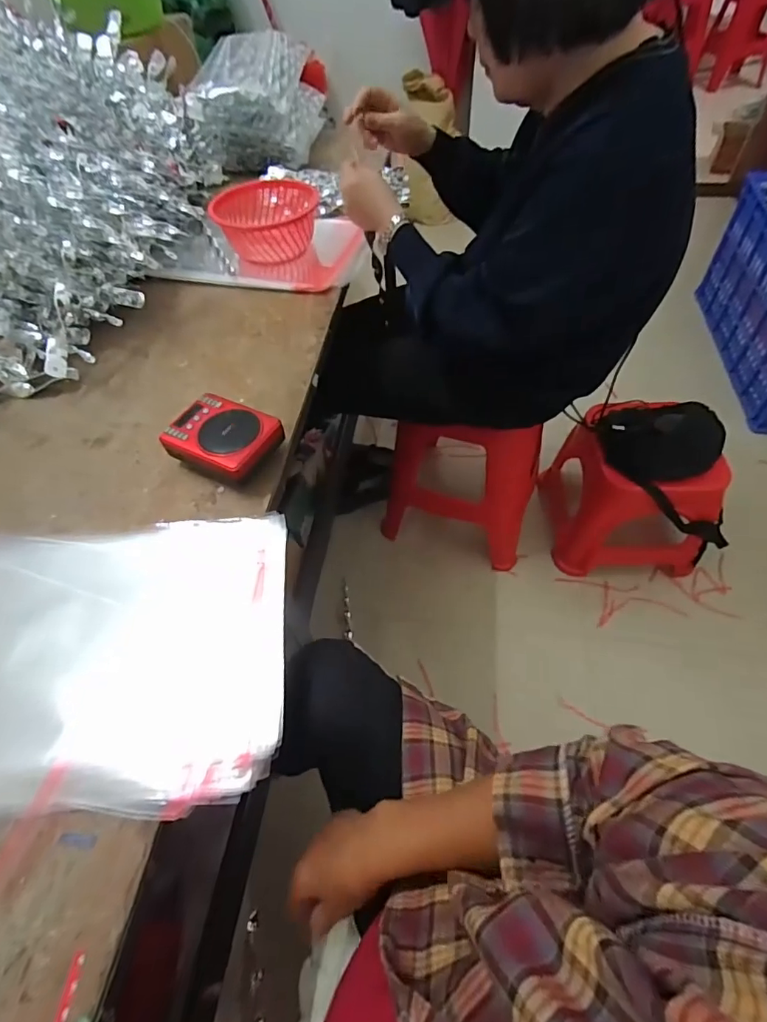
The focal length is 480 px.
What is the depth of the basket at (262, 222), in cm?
85.2
